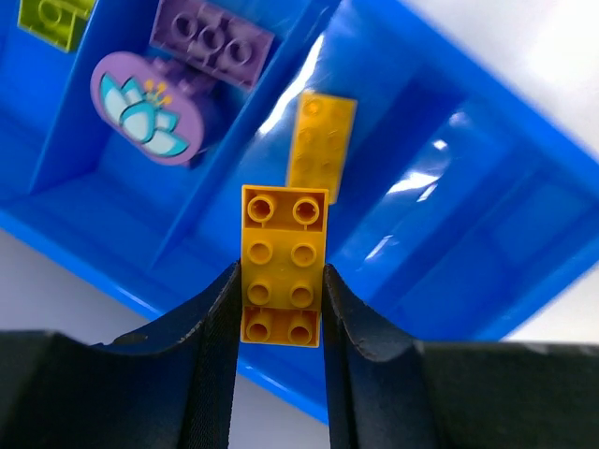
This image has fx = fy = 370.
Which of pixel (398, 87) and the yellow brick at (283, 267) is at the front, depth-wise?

yellow brick at (283, 267)

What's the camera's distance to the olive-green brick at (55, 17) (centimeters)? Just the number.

20.9

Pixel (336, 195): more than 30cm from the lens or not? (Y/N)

N

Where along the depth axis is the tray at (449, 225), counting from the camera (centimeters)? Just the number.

25.0

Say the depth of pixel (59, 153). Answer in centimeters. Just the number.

21.4

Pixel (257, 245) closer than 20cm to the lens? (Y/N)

Y

